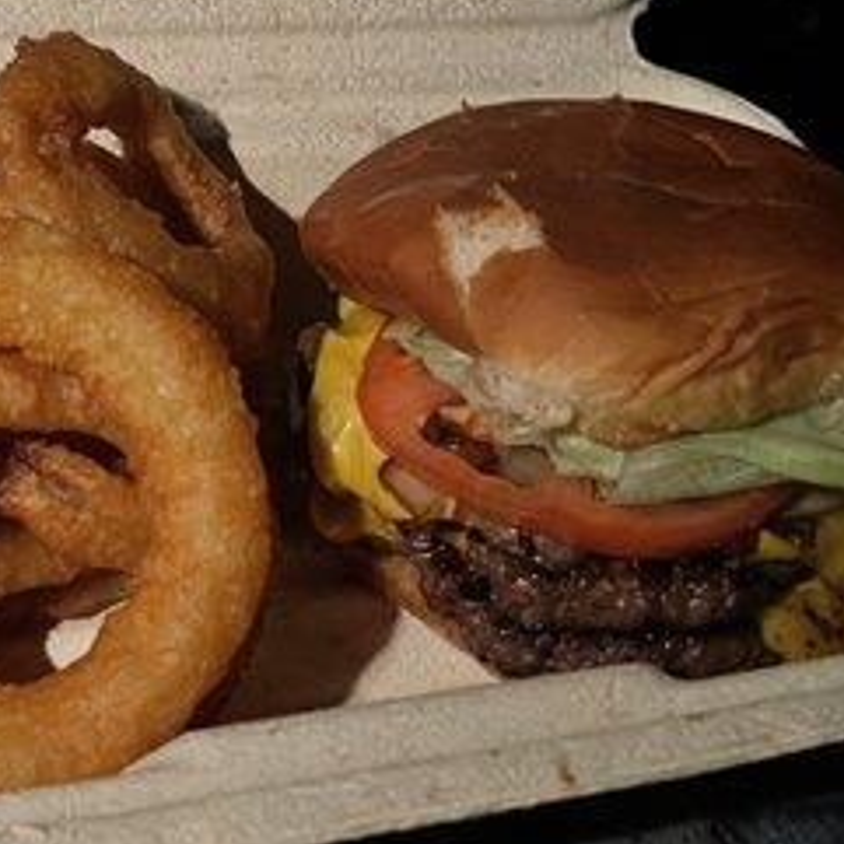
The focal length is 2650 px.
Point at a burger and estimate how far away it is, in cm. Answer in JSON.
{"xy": [632, 386], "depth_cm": 40.3}
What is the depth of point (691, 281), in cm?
40.7
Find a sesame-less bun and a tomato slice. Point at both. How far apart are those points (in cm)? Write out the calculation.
Sesame-less bun: pixel (625, 260), depth ≈ 40.7 cm
Tomato slice: pixel (551, 495), depth ≈ 41.5 cm
Offset across the image ≈ 3.8 cm
Depth offset = 41.5 - 40.7 = 0.8 cm
Distance = sqrt(offset across the image^2 + depth offset^2) = sqrt(3.8^2 + 0.8^2) = 3.9 cm
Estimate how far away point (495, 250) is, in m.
0.41
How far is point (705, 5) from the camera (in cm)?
54.9
